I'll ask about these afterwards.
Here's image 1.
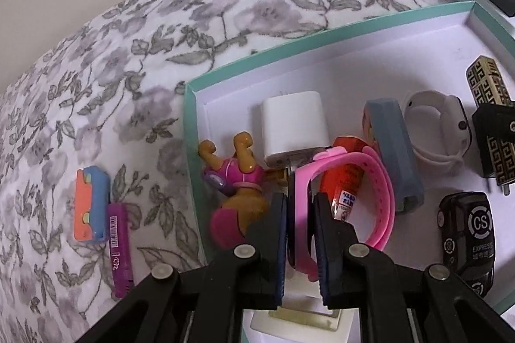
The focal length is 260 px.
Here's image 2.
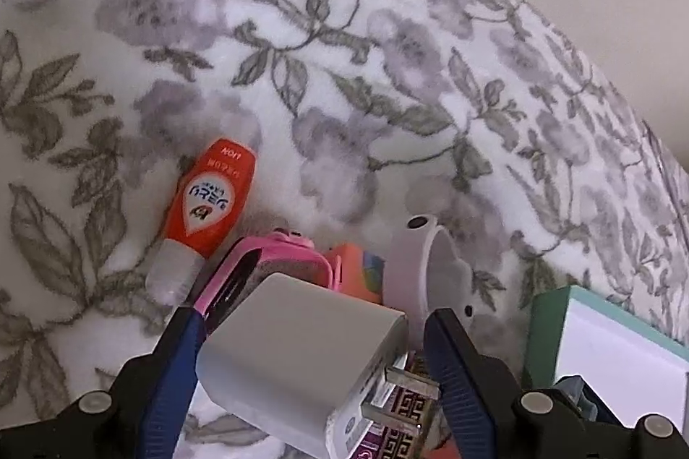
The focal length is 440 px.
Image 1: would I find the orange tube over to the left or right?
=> Right.
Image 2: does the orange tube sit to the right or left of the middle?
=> Left.
